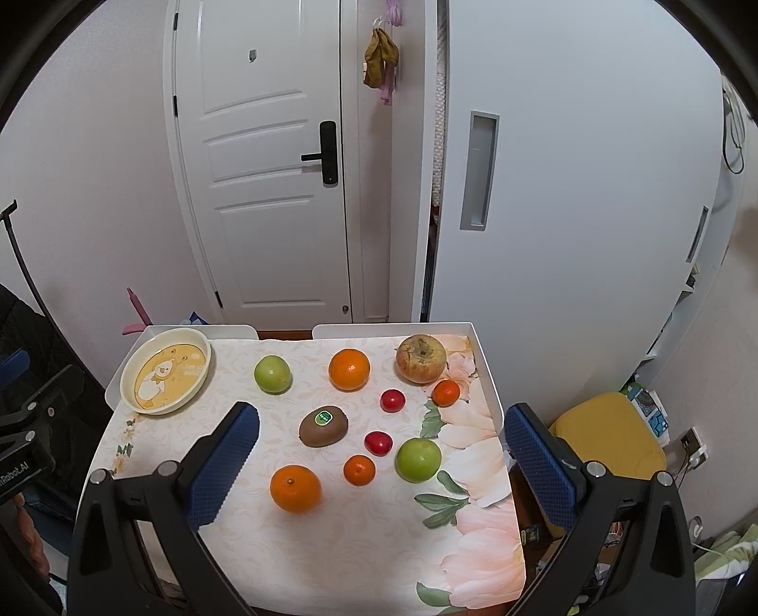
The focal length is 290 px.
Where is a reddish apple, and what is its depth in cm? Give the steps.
Pixel: (420, 357)
Edge pixels: (395, 359), (446, 359)
Span in pixels = 446 - 395 = 51 px
Real span ~ 7.2 cm
Distance from the camera = focal length * real span / span in pixels = 290 * 7.2 / 51 = 40.9 cm
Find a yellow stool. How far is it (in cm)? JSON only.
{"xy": [611, 436], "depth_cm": 61.4}
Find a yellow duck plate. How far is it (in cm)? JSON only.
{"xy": [166, 369], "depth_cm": 42.2}
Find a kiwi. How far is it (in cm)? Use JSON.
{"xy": [323, 425], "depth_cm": 33.3}
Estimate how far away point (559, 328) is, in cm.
61.4
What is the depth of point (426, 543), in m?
0.247
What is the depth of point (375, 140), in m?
0.990
